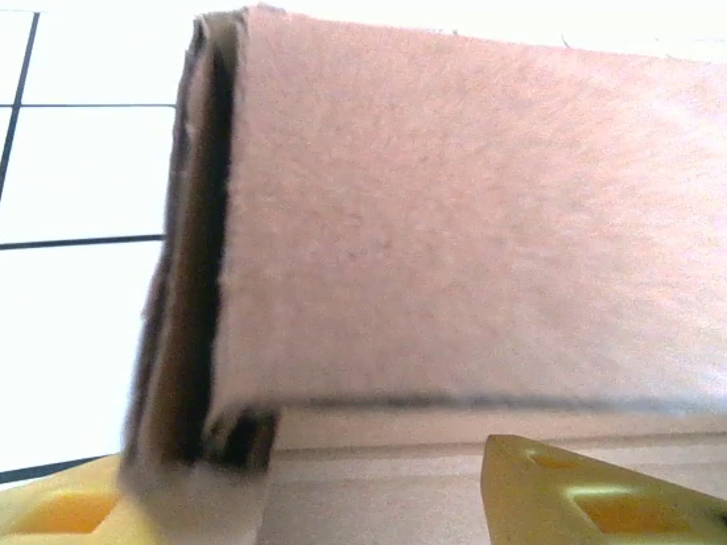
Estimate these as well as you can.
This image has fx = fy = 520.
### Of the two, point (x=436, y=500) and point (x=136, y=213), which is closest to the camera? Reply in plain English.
Depth-wise, of point (x=436, y=500) and point (x=136, y=213), the nearer is point (x=436, y=500).

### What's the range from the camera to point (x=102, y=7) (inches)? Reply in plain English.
Point (x=102, y=7) has a depth from the camera of 13.5 in.

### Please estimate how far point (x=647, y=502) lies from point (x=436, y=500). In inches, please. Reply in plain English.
Measured in 3D, the distance from point (x=647, y=502) to point (x=436, y=500) is 5.0 in.

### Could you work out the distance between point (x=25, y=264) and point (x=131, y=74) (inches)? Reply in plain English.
Going straight from point (x=25, y=264) to point (x=131, y=74) covers 5.8 in.

